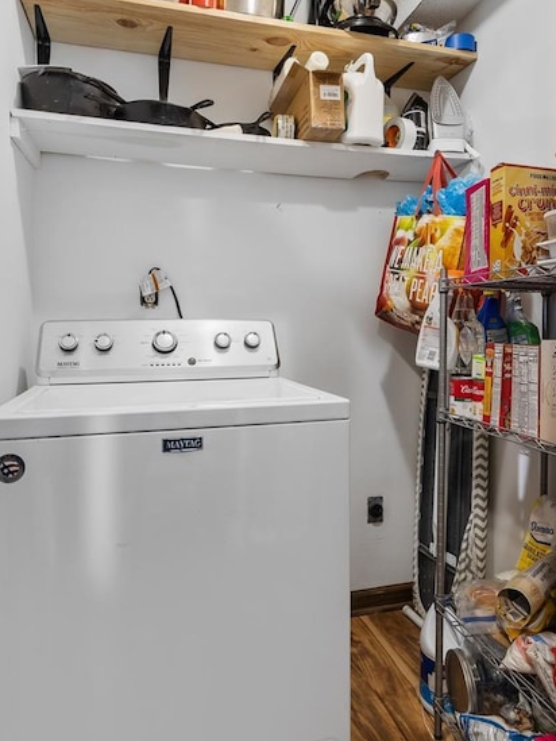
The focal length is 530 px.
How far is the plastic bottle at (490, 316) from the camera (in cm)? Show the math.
Endpoints: (486, 294), (496, 342)
Actual size ≈ 12.9 cm
Size in the image = √((496 - 486)² + (342 - 294)²) = 49 px
Distance from the camera = focal length × actual size / size in the image = 530 × 12.9 / 49 = 139.5 cm
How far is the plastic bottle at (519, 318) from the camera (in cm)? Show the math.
Endpoints: (516, 294), (526, 345)
Actual size ≈ 13.0 cm
Size in the image = √((526 - 516)² + (345 - 294)²) = 52 px
Distance from the camera = focal length × actual size / size in the image = 530 × 13.0 / 52 = 132.5 cm
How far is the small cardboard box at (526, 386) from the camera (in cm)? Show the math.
Endpoints: (525, 344), (525, 438)
Actual size ≈ 20.5 cm
Size in the image = 438 - 344 = 94 px
Distance from the camera = focal length × actual size / size in the image = 530 × 20.5 / 94 = 115.6 cm
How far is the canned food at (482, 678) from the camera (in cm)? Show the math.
Endpoints: (446, 690), (518, 690)
Actual size ≈ 17.4 cm
Size in the image = 518 - 446 = 72 px
Distance from the camera = focal length × actual size / size in the image = 530 × 17.4 / 72 = 128.1 cm
